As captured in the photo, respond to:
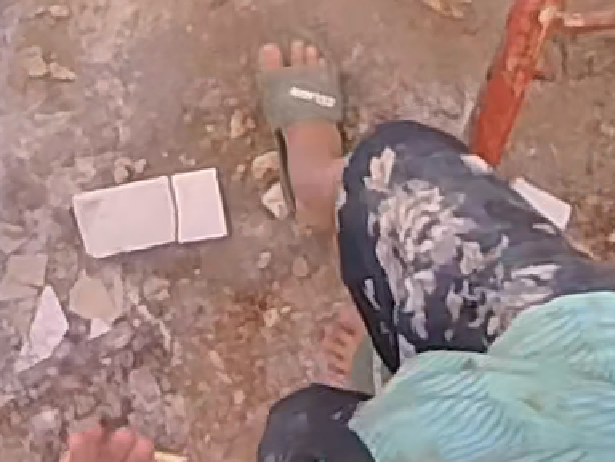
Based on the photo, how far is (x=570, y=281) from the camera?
0.65 m

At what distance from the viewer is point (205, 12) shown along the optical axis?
4.537ft

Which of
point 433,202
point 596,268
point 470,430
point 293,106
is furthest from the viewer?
point 293,106

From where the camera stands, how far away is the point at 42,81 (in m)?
1.38

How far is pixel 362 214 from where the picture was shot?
81.8 centimetres

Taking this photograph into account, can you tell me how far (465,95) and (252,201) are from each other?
33.8 cm

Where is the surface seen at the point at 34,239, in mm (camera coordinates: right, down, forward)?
(-394, 13, 1447)

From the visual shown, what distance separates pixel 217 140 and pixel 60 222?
0.25m

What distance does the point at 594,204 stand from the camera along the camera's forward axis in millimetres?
1510

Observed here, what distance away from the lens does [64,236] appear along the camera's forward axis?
1.45 meters

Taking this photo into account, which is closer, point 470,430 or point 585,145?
point 470,430

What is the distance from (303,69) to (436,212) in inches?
22.87

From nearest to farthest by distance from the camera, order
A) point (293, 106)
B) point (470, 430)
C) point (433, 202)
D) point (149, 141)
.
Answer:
point (470, 430), point (433, 202), point (293, 106), point (149, 141)

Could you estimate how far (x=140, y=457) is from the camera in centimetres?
74.4

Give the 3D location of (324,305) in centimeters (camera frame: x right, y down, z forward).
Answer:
(2.4, 10.5, 141.4)

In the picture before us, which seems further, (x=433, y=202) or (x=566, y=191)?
(x=566, y=191)

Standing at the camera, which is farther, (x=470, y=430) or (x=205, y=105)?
(x=205, y=105)

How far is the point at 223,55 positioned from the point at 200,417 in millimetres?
547

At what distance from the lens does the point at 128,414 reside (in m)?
1.53

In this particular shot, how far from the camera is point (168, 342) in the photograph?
4.969 feet

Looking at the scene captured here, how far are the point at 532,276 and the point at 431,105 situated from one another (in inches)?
30.86

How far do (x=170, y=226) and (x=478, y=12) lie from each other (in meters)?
0.53

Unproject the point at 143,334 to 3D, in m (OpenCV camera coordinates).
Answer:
(-0.247, 0.156, 1.510)
